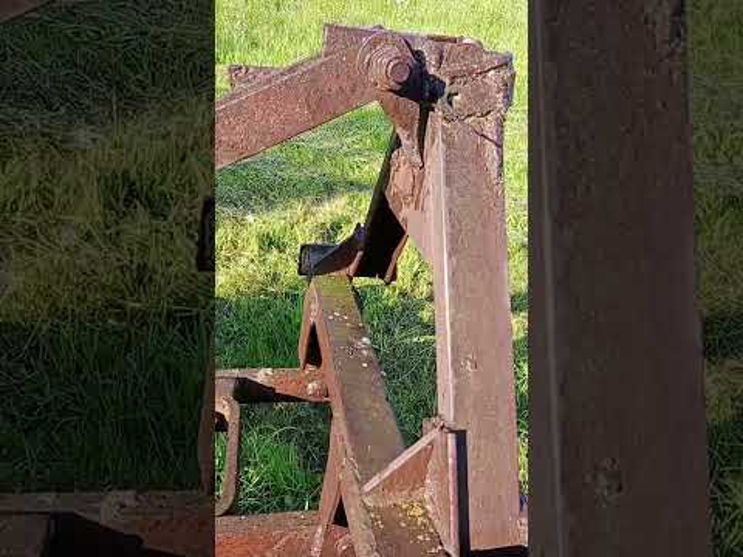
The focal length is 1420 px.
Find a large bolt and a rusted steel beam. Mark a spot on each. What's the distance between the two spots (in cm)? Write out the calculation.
Large bolt: pixel (390, 68), depth ≈ 167.3 cm
Rusted steel beam: pixel (477, 300), depth ≈ 167.7 cm
Difference in the image plane ≈ 29.2 cm
Depth difference = 167.7 - 167.3 = 0.4 cm
Distance = sqrt(difference in the image plane^2 + depth difference^2) = sqrt(29.2^2 + 0.4^2) = 29.2 cm
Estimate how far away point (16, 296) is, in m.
1.61
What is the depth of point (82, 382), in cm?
158.9
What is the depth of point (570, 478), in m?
1.09
